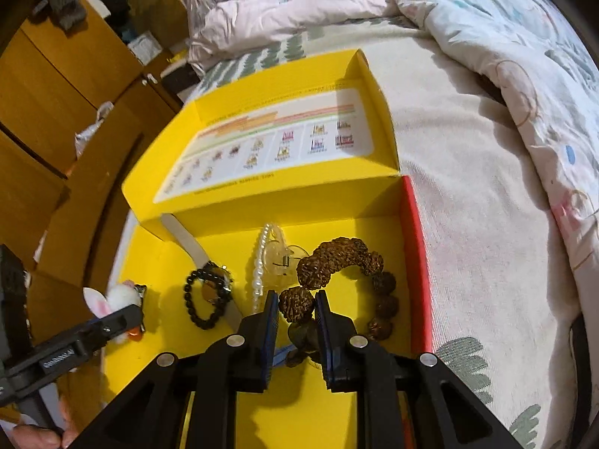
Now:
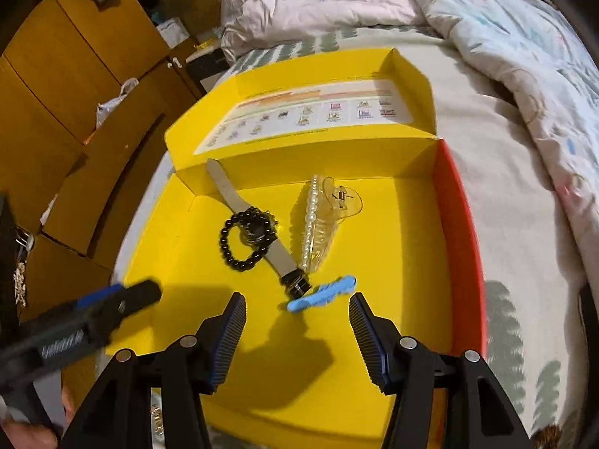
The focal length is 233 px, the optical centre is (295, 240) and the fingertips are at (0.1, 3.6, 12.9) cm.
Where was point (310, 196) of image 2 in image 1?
[258, 257]
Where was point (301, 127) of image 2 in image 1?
[248, 170]
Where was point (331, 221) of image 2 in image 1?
[279, 289]
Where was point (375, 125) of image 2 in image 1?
[326, 162]
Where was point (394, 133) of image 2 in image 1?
[347, 173]
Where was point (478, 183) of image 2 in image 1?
[458, 213]
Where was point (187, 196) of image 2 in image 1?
[155, 243]
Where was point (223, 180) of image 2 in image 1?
[181, 233]
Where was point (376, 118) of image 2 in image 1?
[330, 150]
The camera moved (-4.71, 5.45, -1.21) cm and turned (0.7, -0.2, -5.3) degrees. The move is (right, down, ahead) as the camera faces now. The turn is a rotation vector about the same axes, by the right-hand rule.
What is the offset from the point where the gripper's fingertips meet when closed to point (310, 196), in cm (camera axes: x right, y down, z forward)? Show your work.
In image 1: (258, 257)
Lens distortion: small
Corrected for the turn = (258, 257) rotated by (-0.7, 0.2, 5.3) degrees = (257, 256)
Shift in y = 256 - 196 = 60 px
Pixels from centre = 256 - 240 = 16 px
Depth = (focal length * move down - pixels from centre * move ahead) / shift = (233 * 5.45 - 16 * (-1.21)) / 60 = (1269.85 - (-19.36)) / 60 = 1289.21 / 60 = 21.5 cm
Right of the camera = (x - centre x) * depth / focal length = (310 - 295) * 21.5 / 233 = 1.4 cm
Down from the camera = (y - centre y) * depth / focal length = (196 - 240) * 21.5 / 233 = -4.1 cm
From the fingertips = (right, down, depth) - fingertips = (1.4, -4.1, 21.5) - (0.1, 3.6, 12.9) = (1.3, -7.7, 8.6) cm
Would closing now pinch that exact spot? no
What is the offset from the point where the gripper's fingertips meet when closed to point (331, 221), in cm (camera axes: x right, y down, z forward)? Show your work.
In image 1: (279, 289)
Lens distortion: small
Corrected for the turn = (279, 289) rotated by (-0.7, 0.2, 5.3) degrees = (275, 290)
Shift in y = 290 - 221 = 69 px
Pixels from centre = 290 - 240 = 50 px
Depth = (focal length * move down - pixels from centre * move ahead) / shift = (233 * 5.45 - 50 * (-1.21)) / 69 = (1269.85 - (-60.5)) / 69 = 1330.35 / 69 = 19.3 cm
Right of the camera = (x - centre x) * depth / focal length = (331 - 295) * 19.3 / 233 = 3.0 cm
Down from the camera = (y - centre y) * depth / focal length = (221 - 240) * 19.3 / 233 = -1.6 cm
From the fingertips = (right, down, depth) - fingertips = (3.0, -1.6, 19.3) - (0.1, 3.6, 12.9) = (2.9, -5.2, 6.4) cm
Would closing now pinch that exact spot? no
